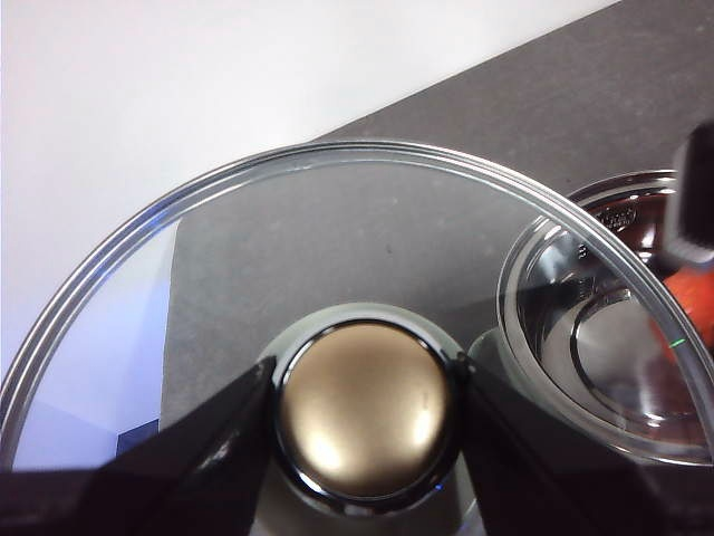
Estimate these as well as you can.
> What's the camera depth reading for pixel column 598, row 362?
44.9 cm.
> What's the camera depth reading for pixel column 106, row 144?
77.5 cm.
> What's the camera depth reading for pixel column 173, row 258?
83.0 cm.
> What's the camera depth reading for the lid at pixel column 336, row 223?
73.1 cm.
